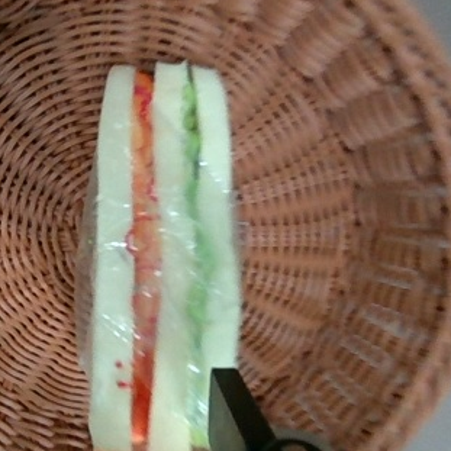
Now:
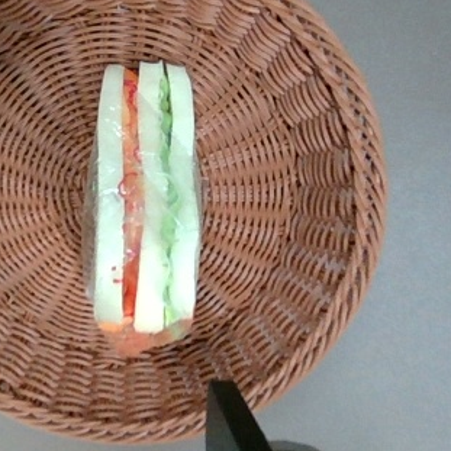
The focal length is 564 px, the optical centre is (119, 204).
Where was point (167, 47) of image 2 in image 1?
[189, 43]
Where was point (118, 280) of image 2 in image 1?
[124, 383]
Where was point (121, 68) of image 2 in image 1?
[130, 71]
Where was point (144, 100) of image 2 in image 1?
[161, 115]
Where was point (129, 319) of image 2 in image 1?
[141, 440]
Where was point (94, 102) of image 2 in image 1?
[93, 115]
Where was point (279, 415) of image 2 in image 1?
out of view
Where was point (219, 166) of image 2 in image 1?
[256, 200]
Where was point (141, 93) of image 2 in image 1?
[157, 105]
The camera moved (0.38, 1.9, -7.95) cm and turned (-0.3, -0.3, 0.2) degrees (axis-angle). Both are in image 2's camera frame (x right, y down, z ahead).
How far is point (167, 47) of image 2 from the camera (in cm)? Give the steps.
Same point in image 1: (189, 43)
Lens distortion: small
With the camera's turn undone = (189, 43) rotated by (0.3, 0.3, -0.2) degrees = (192, 39)
Disparity in x = 192 - 167 = 25 px
Pixels from centre = 192 - 119 = 73 px
Depth = (focal length · move right - pixels from centre · move ahead) / disparity = (564 · 0.38 - 73 · (-7.95)) / 25 = (214.32 - (-580.35)) / 25 = 794.67 / 25 = 31.8 cm
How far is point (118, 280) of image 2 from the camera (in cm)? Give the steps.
Same point in image 1: (124, 383)
Lens distortion: small
With the camera's turn undone = (124, 383) rotated by (0.3, 0.3, -0.2) degrees = (128, 380)
Disparity in y = 380 - 280 = 100 px
Pixels from centre = 380 - 204 = 176 px
Depth = (focal length · move down - pixels from centre · move ahead) / disparity = (564 · 1.9 - 176 · (-7.95)) / 100 = (1071.6 - (-1399.2)) / 100 = 2470.8 / 100 = 24.7 cm
